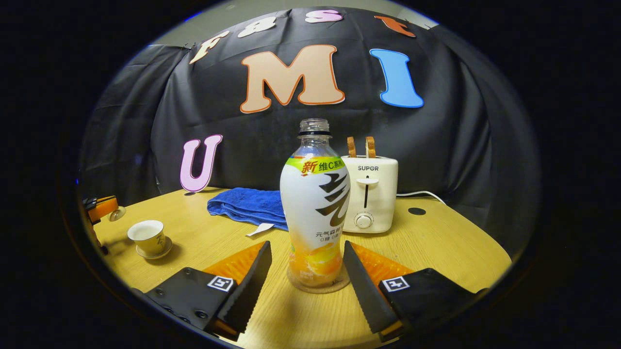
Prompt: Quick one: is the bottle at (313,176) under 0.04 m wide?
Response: Nope

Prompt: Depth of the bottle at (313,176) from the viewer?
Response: 11.6 cm

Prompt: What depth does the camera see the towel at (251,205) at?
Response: 41.4 cm

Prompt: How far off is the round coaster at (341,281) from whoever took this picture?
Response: 16.3 cm

